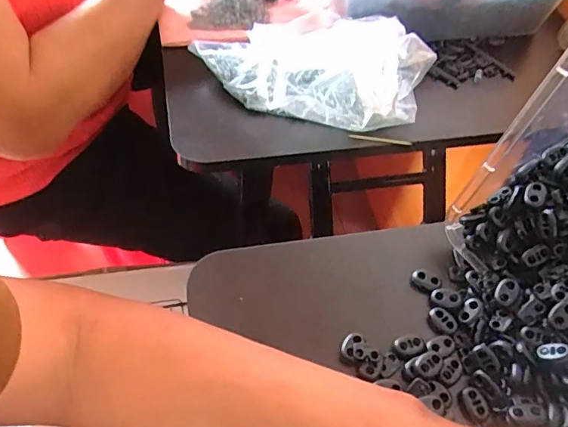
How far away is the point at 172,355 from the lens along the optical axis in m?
0.269

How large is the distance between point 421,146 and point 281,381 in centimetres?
29.7

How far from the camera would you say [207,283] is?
361 millimetres

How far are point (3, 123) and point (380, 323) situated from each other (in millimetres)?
377

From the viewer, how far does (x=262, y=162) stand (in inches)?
17.89

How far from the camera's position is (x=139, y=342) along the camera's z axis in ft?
0.894

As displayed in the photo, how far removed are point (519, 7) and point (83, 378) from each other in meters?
0.566

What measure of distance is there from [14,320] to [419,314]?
0.266 metres

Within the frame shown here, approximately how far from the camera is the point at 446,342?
34.5 cm

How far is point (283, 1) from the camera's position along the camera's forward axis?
0.598 m

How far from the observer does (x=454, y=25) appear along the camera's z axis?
0.553 metres

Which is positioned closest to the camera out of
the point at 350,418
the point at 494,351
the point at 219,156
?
the point at 350,418

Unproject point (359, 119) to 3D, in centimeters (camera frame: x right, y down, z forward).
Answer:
(7.1, -8.8, 46.3)

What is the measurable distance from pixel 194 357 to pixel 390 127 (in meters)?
0.296

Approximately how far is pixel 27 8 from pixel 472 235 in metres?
0.487

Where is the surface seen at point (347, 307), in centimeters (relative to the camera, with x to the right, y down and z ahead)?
(4.6, 6.8, 35.9)

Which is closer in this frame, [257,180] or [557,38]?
[257,180]

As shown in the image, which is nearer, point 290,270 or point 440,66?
point 290,270

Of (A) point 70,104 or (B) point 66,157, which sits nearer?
(A) point 70,104

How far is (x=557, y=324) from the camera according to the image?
1.061 feet

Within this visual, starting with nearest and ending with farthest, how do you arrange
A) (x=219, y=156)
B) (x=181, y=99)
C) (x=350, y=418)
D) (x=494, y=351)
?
(x=350, y=418)
(x=494, y=351)
(x=219, y=156)
(x=181, y=99)

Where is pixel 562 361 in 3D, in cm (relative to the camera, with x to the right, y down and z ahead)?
(17.8, 9.5, 31.5)

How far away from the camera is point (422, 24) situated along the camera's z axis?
54.0 centimetres
